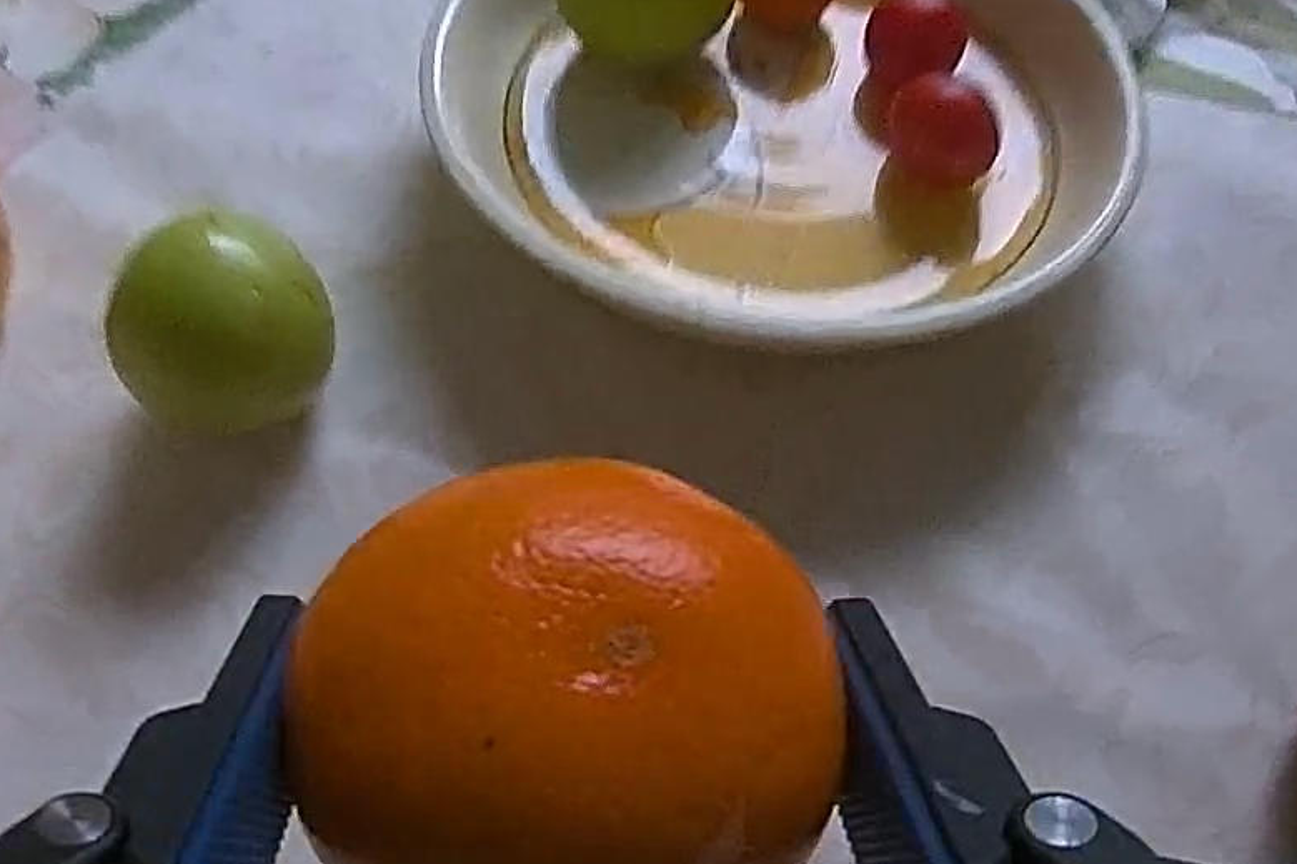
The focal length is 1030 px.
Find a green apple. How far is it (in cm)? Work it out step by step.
Location: (218, 325)
Endpoints: (220, 210), (220, 432)
Apparent span = 432 - 210 = 222 px
Real span ≈ 5.0 cm
Depth = focal length · real span / apparent span = 1030 · 5.0 / 222 = 23.2 cm
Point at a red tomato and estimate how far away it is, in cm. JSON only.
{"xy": [939, 122], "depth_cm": 24.8}
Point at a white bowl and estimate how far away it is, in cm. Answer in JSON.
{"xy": [1033, 17], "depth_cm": 28.1}
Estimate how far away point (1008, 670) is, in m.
0.197
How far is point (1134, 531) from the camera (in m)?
0.210
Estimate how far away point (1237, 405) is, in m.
0.225
